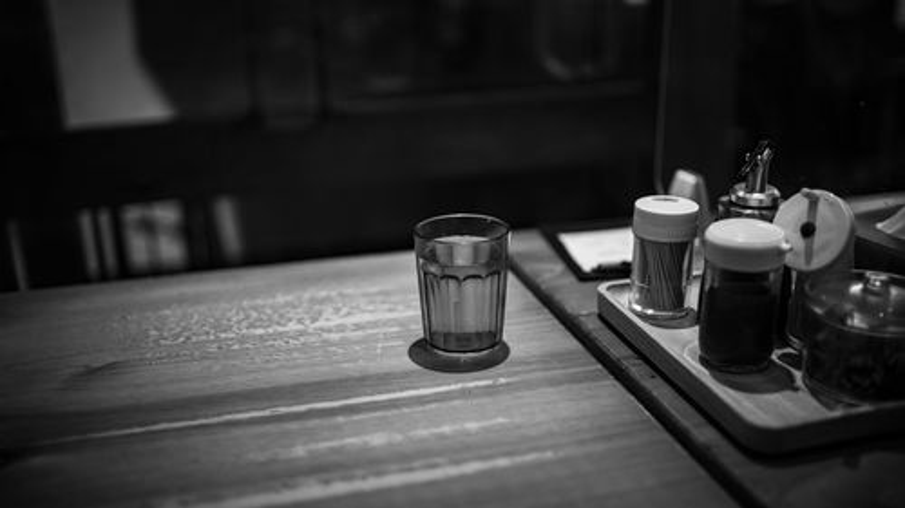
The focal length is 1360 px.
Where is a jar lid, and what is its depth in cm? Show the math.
Pixel: (744, 244)
Edges: (704, 241), (788, 248)
Size in the image = √((788 - 704)² + (248 - 241)²) = 84 px
Real size ≈ 5.5 cm
Depth = focal length × real size / size in the image = 1360 × 5.5 / 84 = 89.0 cm
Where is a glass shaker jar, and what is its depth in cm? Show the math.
Pixel: (741, 293)
Edges: (732, 371), (748, 219)
Size in the image = √((748 - 732)² + (371 - 219)²) = 153 px
Real size ≈ 10.2 cm
Depth = focal length × real size / size in the image = 1360 × 10.2 / 153 = 90.7 cm
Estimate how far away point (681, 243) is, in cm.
97.7
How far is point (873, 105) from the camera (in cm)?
111.8
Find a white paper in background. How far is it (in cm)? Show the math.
Pixel: (598, 246)
Edges: (563, 246), (630, 246)
Size in the image = 630 - 563 = 67 px
Real size ≈ 5.8 cm
Depth = focal length × real size / size in the image = 1360 × 5.8 / 67 = 117.7 cm
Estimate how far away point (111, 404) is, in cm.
93.5
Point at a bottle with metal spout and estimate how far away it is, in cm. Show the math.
Pixel: (752, 188)
Edges: (741, 216), (770, 143)
Size in the image = √((770 - 741)² + (216 - 143)²) = 79 px
Real size ≈ 5.6 cm
Depth = focal length × real size / size in the image = 1360 × 5.6 / 79 = 96.4 cm
